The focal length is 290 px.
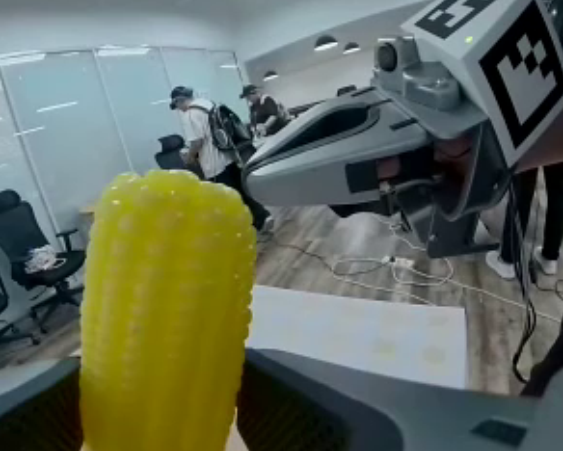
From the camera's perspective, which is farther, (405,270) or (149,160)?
(149,160)

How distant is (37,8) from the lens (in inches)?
65.75

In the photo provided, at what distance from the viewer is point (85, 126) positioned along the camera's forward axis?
2.282 metres

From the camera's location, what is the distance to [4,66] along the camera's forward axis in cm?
148.6

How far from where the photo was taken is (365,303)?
0.519 metres

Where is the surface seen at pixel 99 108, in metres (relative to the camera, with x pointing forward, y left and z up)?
(2.410, 1.764, 1.238)

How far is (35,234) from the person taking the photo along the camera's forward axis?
5.700 feet

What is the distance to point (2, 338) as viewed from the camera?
53.46 inches

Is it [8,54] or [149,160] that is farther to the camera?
[149,160]

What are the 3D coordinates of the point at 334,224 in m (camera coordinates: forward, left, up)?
(2.751, -0.470, 0.008)

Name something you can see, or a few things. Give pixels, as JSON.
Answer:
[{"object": "cob", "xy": [166, 367]}]

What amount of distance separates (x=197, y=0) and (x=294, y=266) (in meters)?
4.224

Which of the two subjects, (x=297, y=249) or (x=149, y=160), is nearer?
(x=297, y=249)

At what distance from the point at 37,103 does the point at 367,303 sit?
2862 mm

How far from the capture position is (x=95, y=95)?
2.364 meters

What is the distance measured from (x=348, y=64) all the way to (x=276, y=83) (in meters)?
1.301

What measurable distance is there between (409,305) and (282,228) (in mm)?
2382

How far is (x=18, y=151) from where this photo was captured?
1.686 m
